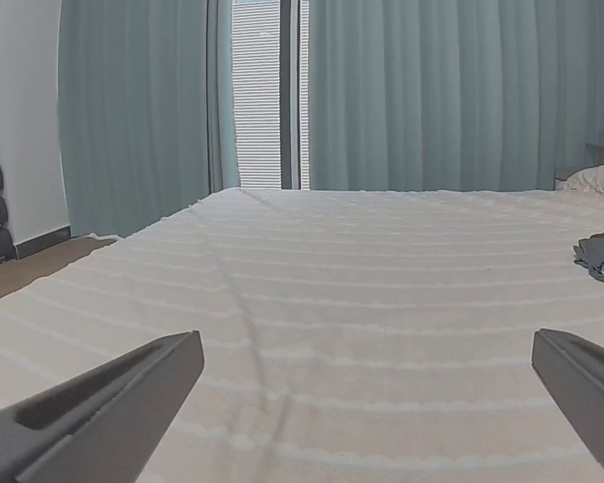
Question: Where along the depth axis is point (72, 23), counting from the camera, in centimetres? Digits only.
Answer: 187.7

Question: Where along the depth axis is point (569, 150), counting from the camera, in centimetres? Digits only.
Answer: 156.2

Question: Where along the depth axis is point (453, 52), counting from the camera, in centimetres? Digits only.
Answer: 147.7

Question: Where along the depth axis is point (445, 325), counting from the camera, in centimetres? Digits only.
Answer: 52.7

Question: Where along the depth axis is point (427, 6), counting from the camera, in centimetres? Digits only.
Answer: 143.1

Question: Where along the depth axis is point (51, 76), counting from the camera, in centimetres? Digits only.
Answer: 194.2

